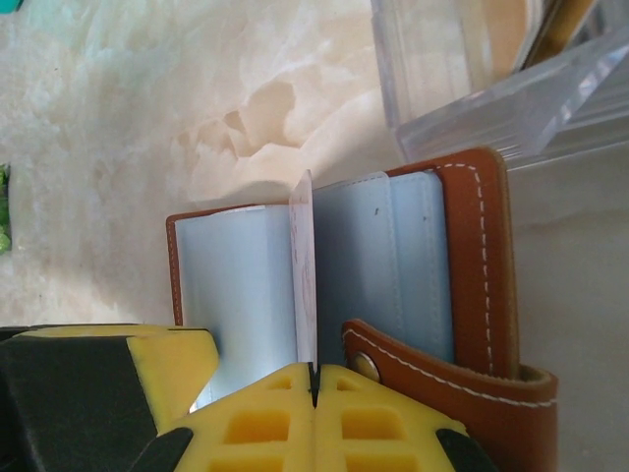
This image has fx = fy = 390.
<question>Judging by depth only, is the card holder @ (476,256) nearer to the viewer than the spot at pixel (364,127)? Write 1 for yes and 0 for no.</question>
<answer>1</answer>
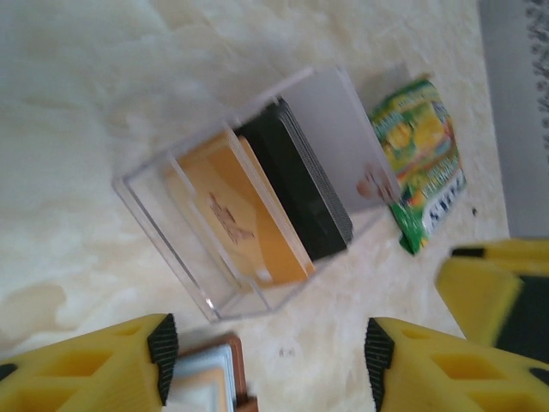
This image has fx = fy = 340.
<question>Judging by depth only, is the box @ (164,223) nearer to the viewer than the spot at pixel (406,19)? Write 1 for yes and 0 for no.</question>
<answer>1</answer>
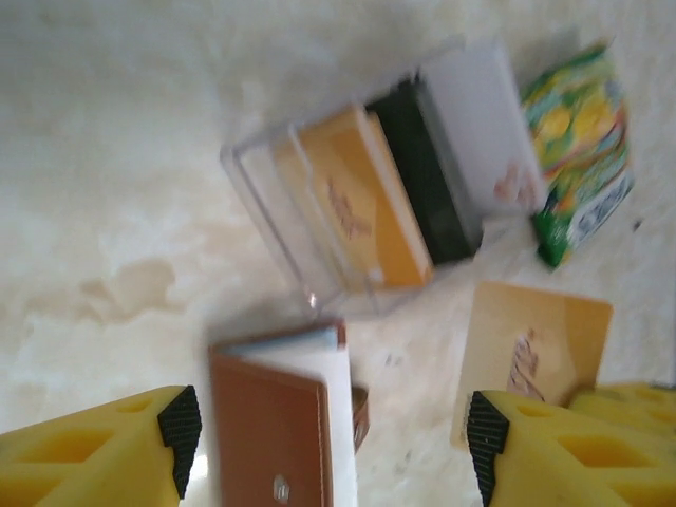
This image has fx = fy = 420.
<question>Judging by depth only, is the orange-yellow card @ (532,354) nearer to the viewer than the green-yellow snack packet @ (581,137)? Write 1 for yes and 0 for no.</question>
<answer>1</answer>
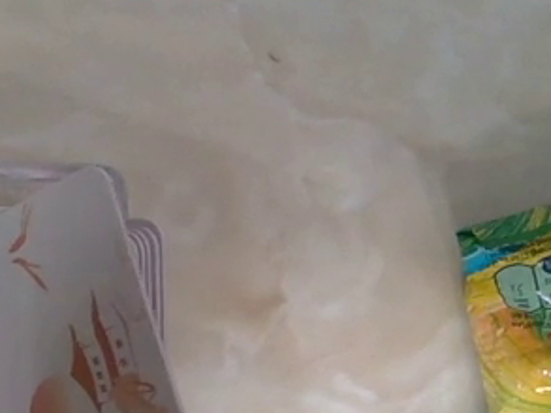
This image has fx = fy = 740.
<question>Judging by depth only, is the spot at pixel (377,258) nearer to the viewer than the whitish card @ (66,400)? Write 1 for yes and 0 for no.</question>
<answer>0</answer>
